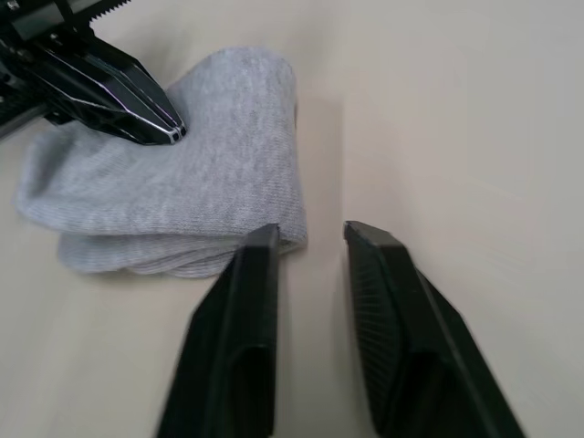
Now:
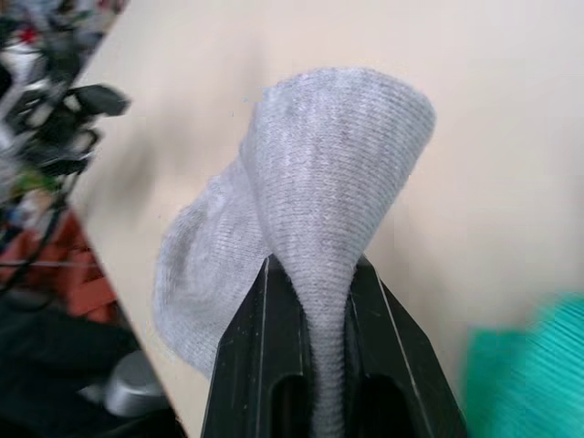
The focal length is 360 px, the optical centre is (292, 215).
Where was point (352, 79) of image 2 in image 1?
moved
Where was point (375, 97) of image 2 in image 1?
moved
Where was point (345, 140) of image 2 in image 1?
moved
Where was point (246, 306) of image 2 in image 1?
on the gripper
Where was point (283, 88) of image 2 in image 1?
moved
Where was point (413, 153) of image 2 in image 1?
moved
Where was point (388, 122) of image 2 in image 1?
moved
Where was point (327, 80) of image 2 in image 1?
moved
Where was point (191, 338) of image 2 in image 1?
moved
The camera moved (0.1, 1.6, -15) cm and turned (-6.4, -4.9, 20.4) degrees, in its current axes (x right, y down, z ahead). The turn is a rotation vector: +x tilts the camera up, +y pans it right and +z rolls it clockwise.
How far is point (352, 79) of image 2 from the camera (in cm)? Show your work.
Match in image 1: it moved, so can't triangulate
Depth: about 7.1 cm
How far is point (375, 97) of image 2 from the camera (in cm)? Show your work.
Match in image 1: it moved, so can't triangulate
Depth: about 7.0 cm
